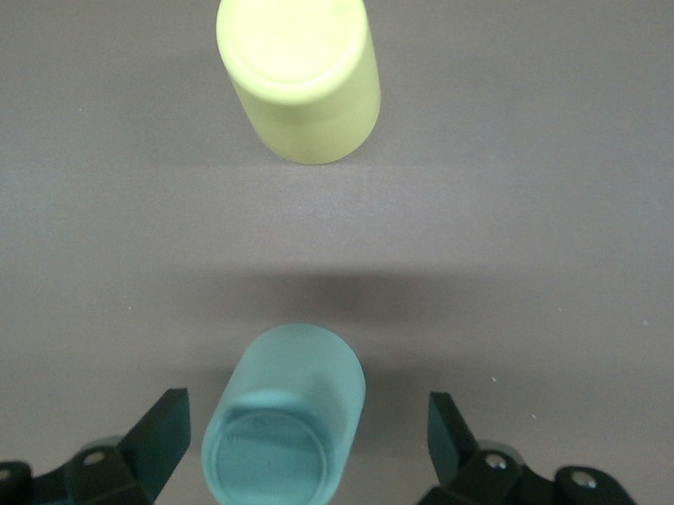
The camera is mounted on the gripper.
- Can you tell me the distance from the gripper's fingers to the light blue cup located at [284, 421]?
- 0.017 m
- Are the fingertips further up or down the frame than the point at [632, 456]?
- up
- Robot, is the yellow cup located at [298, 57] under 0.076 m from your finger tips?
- no
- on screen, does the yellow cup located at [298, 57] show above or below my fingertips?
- above
